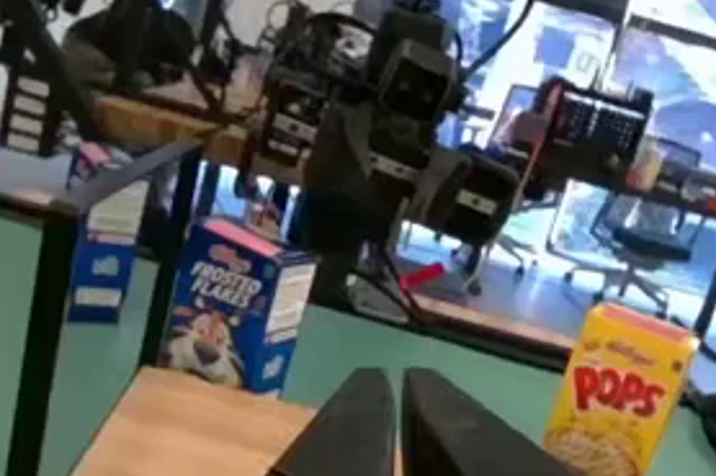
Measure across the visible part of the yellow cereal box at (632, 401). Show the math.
Physical size ≈ 7.0 cm
Edges: (567, 377), (671, 416)
Size in pixels = sqrt((671 - 567)^2 + (416 - 377)^2) = 111 px
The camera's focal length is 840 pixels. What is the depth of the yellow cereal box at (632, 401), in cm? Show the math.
Distance from the camera = focal length * physical size / size in pixels = 840 * 7.0 / 111 = 53.0 cm
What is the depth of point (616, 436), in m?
0.563
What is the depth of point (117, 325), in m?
0.633
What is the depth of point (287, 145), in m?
0.597
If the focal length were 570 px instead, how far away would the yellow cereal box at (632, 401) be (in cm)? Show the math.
Distance from the camera = focal length * physical size / size in pixels = 570 * 7.0 / 111 = 35.9 cm
